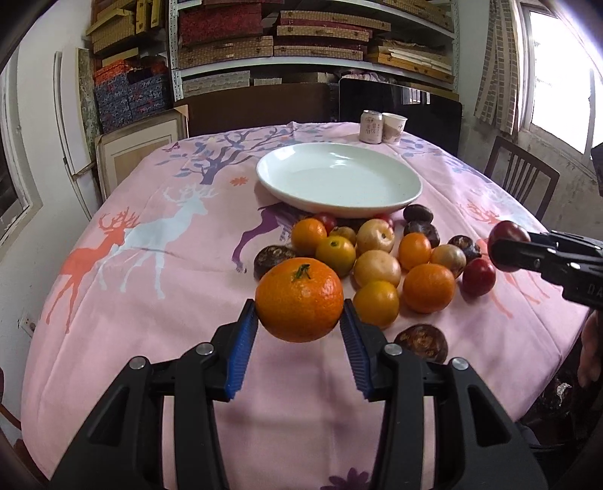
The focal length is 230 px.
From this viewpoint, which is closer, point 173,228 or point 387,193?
point 173,228

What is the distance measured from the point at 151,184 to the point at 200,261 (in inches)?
10.85

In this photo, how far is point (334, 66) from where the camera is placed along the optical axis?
3.645 ft

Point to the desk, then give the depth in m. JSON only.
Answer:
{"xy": [158, 287], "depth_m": 0.194}

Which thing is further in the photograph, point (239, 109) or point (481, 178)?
point (239, 109)

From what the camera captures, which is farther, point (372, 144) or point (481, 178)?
point (372, 144)

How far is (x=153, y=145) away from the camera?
102.9cm

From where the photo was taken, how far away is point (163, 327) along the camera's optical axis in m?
0.164

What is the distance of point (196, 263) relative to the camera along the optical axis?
22.6 centimetres

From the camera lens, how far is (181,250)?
24.1 cm

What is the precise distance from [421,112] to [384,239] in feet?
4.766

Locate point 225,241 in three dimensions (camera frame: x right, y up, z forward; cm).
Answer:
(-8.3, 0.8, 25.7)

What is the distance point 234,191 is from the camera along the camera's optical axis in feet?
1.132

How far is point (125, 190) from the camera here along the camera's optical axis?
37.1cm

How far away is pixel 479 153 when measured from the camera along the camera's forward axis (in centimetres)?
120.3

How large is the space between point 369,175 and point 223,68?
116.1 cm

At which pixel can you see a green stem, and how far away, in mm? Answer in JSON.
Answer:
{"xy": [303, 271], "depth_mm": 106}

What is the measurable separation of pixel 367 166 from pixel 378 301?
0.317 metres

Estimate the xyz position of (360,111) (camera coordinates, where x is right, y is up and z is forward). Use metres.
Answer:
(0.357, 0.783, 1.129)
